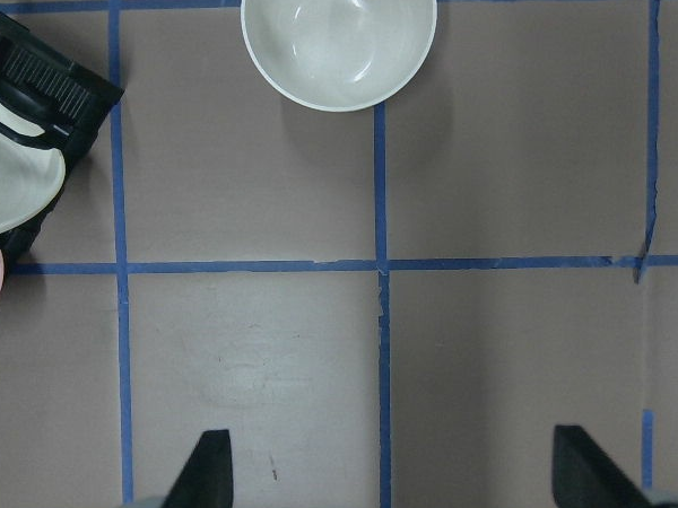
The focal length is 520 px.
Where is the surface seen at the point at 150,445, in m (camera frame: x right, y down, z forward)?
(-0.176, 0.179, 0.493)

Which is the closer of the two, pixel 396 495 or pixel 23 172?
pixel 23 172

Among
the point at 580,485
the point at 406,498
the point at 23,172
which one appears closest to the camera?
the point at 580,485

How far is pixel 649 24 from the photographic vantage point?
45.9 centimetres

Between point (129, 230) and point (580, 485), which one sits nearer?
point (580, 485)

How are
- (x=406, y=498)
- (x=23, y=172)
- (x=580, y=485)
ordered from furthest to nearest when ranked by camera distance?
(x=406, y=498), (x=23, y=172), (x=580, y=485)

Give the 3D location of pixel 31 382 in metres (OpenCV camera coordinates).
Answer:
(-0.288, 0.120, 0.495)

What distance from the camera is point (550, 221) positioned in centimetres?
46.9

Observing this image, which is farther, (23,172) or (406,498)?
(406,498)

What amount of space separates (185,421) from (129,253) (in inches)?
6.49

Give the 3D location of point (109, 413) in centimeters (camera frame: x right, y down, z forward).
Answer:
(-21.5, 14.9, 49.4)

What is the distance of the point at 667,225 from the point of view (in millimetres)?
465

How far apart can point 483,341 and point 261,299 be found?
0.677ft

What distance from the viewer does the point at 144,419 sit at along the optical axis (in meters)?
0.493

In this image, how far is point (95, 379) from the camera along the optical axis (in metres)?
0.493

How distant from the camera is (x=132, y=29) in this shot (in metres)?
0.477

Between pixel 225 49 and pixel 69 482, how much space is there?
43.0cm

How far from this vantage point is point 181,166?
48.1 cm

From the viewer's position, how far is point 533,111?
18.36 inches

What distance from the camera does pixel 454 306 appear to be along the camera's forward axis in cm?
47.7

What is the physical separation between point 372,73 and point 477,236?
6.77 inches

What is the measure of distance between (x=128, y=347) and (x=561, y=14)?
496 mm

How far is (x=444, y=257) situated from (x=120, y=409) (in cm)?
33.2
